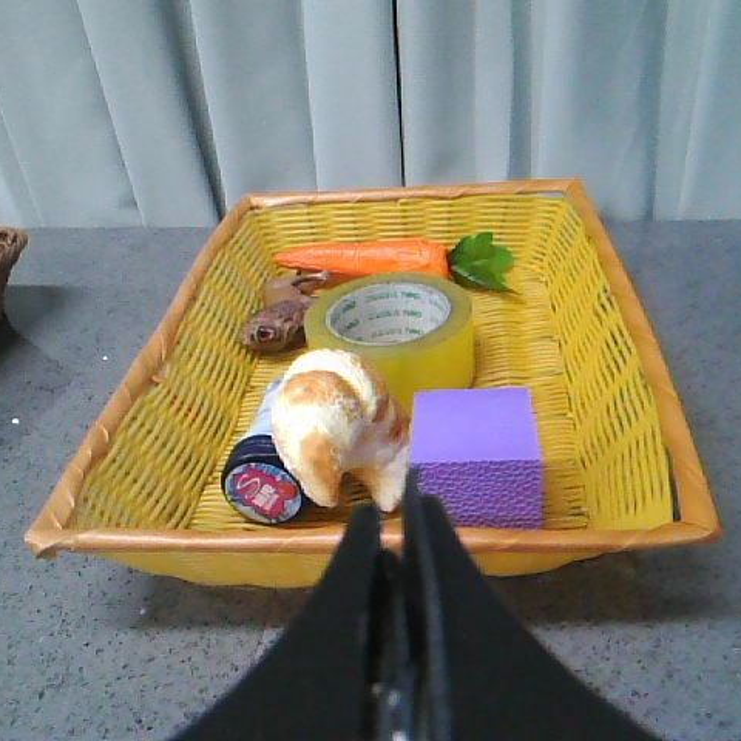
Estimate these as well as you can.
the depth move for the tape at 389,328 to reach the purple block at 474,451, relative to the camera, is closer
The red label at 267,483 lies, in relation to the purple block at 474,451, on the left side of it in the image.
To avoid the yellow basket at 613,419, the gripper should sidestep left.
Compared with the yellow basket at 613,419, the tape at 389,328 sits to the left in the photo.
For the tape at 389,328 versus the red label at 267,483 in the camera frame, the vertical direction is up.
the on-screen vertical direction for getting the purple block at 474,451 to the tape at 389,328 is up
